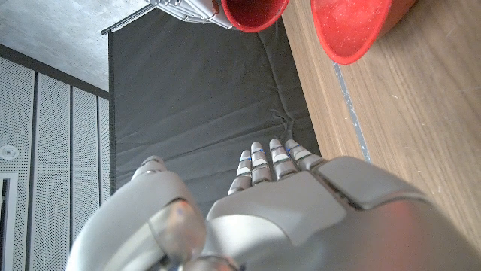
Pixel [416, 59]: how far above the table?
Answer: 0.0 cm
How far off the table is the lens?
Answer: 15.4 cm
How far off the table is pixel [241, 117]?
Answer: 23.4 cm
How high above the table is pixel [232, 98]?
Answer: 25.6 cm
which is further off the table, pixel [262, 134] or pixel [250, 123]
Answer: pixel [250, 123]
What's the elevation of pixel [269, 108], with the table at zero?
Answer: 12.5 cm
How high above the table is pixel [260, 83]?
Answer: 13.7 cm
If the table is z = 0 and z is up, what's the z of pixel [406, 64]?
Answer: 0.0 cm
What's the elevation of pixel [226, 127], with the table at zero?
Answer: 29.8 cm
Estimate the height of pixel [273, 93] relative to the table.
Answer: 9.9 cm
